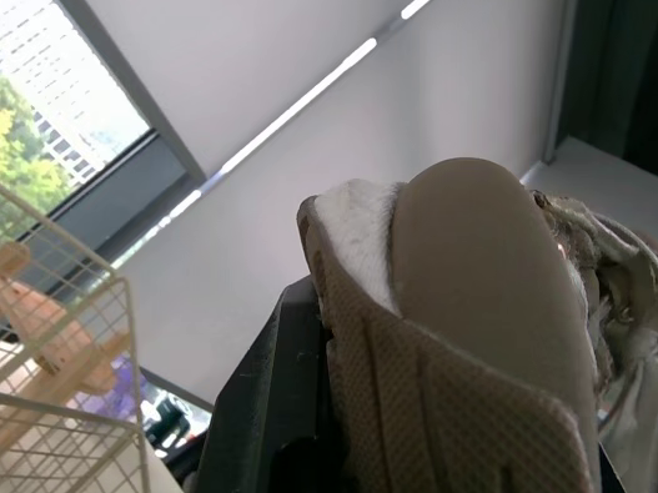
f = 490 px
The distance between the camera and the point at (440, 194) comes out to 3.1 in.
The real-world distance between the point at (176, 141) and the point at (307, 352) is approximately 40.7 in.
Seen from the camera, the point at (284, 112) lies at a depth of 46.6 in.
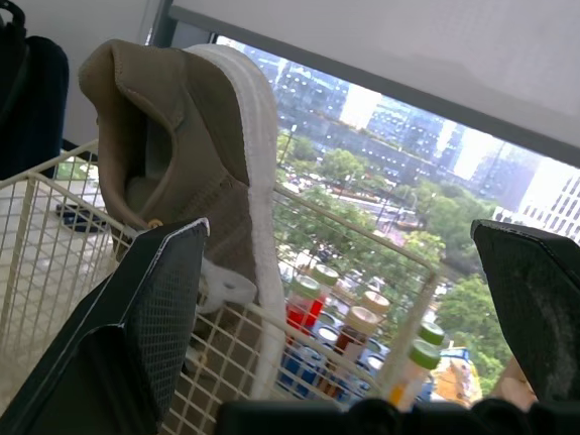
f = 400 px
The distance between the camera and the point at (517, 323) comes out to 3.1 in.
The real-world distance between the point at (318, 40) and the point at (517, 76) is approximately 15.8 in.
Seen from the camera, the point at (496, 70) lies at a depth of 28.3 in.
